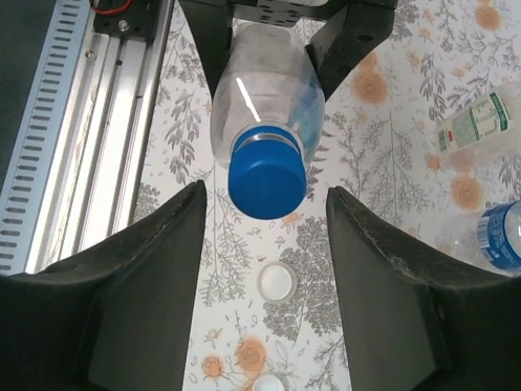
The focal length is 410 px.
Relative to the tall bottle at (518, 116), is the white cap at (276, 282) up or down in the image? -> down
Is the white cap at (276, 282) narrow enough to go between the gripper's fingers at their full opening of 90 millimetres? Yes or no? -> Yes
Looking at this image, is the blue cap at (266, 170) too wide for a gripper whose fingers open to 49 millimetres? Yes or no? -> No
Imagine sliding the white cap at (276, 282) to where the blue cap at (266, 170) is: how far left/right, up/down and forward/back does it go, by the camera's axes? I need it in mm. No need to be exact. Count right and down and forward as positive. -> [-7, -137, -280]
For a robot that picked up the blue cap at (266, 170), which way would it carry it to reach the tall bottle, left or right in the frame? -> right
